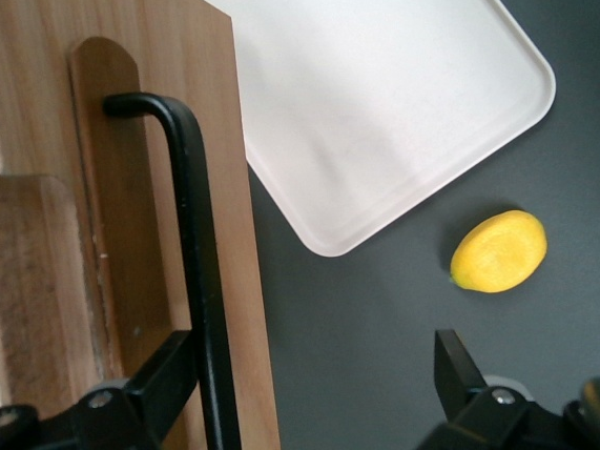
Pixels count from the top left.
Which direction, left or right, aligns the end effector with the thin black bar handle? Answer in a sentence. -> In the photo, the thin black bar handle is found to the left of the gripper.
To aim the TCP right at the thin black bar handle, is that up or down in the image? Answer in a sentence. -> In the wrist camera image, pointing straight at the thin black bar handle requires the gripper to move up.
